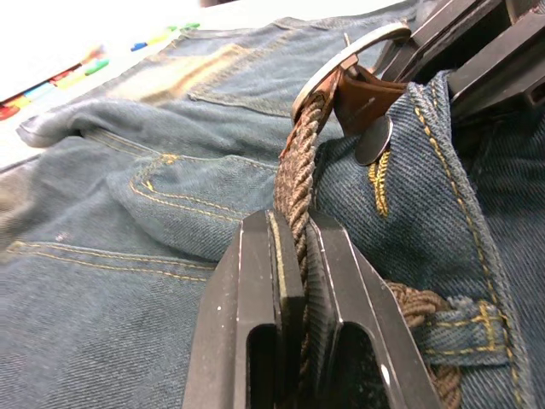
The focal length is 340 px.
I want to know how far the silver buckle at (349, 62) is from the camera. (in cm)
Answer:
Depth: 10.4 centimeters.
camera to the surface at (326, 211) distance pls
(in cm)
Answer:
Around 10.4 centimeters.
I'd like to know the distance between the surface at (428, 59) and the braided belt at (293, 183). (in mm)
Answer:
Approximately 69 millimeters.
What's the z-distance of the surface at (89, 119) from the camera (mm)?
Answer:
Around 279 millimeters.
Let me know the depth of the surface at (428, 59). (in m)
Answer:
Estimated at 0.114 meters.
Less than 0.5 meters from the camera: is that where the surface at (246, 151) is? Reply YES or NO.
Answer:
YES
